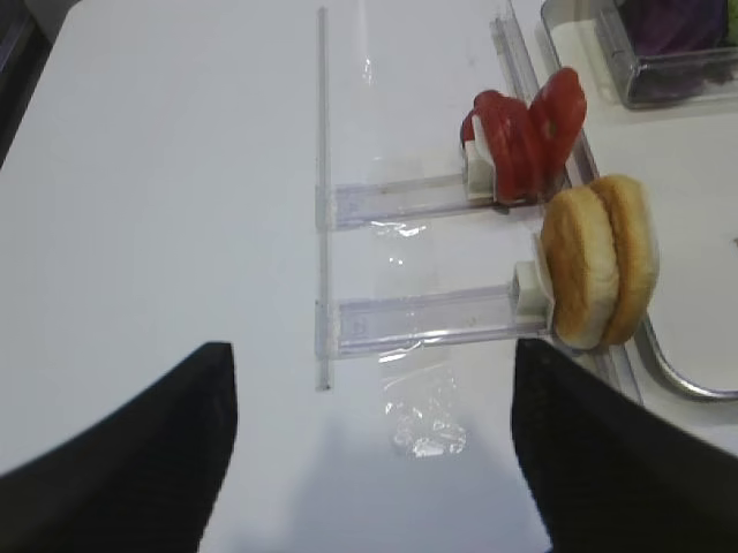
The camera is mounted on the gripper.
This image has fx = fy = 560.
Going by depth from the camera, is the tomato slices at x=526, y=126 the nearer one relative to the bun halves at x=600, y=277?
no
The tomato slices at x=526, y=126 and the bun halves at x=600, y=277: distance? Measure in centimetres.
13.7
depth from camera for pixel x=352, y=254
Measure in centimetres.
41.2
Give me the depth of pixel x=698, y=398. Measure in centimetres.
32.0
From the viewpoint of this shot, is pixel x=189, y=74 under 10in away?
no
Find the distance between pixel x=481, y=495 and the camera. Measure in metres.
0.313
